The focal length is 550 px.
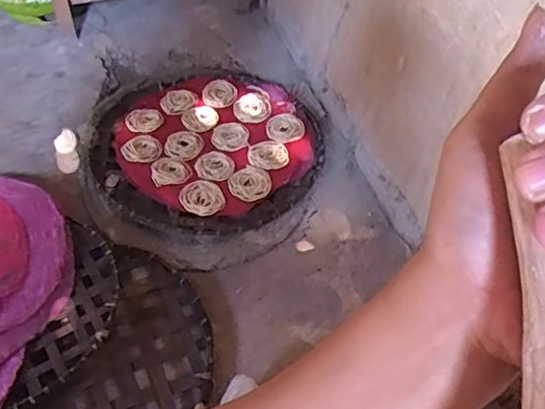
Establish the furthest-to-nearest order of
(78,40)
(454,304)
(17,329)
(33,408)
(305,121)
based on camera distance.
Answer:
(78,40) → (305,121) → (17,329) → (33,408) → (454,304)

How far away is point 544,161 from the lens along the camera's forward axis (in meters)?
0.16

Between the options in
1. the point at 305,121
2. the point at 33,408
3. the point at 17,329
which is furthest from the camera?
the point at 305,121

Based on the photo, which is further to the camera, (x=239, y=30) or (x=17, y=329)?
(x=239, y=30)

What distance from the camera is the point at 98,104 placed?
104.1cm

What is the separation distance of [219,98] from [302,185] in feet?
0.89

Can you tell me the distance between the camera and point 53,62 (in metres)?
1.11

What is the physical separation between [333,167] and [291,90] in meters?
0.23

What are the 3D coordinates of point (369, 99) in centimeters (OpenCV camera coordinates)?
(15.6, -16.9, 91.5)

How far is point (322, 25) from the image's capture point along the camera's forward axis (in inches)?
41.72

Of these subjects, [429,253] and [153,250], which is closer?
[429,253]

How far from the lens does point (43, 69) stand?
1087 millimetres

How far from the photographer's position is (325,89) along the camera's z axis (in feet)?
3.45

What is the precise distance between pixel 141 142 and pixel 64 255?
0.27m

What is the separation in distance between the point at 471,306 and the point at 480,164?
0.05 meters

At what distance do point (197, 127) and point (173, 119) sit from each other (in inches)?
2.15

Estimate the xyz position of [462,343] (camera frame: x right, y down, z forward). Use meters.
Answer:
(0.071, 0.052, 0.210)

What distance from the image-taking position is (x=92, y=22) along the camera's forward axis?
1202 mm

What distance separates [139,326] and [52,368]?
0.391 feet

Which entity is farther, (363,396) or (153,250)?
(153,250)

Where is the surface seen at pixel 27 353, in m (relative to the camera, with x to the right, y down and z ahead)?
(-0.308, 0.187, 0.672)

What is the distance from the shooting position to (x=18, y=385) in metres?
0.63

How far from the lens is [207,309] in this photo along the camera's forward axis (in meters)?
0.77
